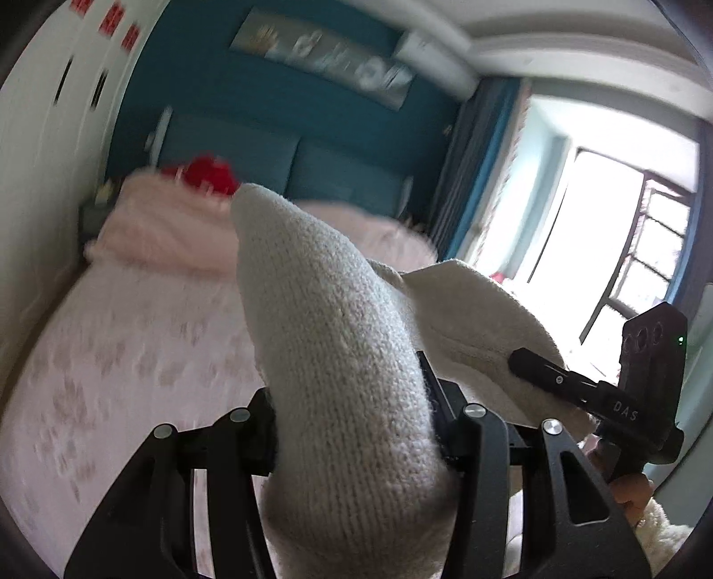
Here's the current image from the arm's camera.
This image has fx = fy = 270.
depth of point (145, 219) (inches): 28.7
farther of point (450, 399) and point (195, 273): point (195, 273)
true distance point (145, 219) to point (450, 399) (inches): 40.9
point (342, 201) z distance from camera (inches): 76.0
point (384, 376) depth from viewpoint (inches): 3.1
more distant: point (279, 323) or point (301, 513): point (279, 323)
